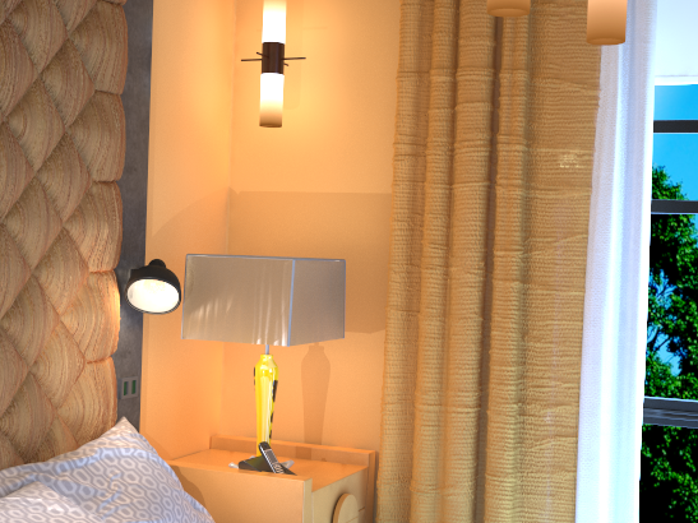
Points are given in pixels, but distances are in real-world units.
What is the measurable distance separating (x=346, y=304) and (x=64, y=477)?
1500 mm

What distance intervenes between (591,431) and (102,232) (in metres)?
1.80

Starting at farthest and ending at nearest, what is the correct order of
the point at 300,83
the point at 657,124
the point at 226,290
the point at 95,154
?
1. the point at 300,83
2. the point at 657,124
3. the point at 226,290
4. the point at 95,154

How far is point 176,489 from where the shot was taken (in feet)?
11.6

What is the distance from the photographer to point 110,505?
331 centimetres

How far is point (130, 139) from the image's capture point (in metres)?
3.88

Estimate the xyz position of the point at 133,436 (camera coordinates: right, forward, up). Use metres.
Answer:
(-0.70, 3.65, -0.57)

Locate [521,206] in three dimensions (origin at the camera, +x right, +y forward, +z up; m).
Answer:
(0.61, 4.01, 0.20)

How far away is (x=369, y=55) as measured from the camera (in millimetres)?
4439

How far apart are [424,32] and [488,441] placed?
151 centimetres

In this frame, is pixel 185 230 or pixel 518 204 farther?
pixel 185 230

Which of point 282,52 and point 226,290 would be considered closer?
point 226,290

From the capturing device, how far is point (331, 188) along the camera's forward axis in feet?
14.7

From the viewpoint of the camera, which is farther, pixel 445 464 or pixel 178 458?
pixel 178 458

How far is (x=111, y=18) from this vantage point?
3685 millimetres

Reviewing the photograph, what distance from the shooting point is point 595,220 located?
12.9 feet

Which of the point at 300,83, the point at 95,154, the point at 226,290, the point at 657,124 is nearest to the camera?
the point at 95,154

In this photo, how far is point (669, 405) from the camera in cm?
424

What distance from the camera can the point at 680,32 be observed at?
421cm

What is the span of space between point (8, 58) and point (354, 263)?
66.5 inches

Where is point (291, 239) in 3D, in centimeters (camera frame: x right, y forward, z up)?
(-23, 456, 9)

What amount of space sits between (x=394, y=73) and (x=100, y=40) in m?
1.24

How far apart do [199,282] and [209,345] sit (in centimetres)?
69
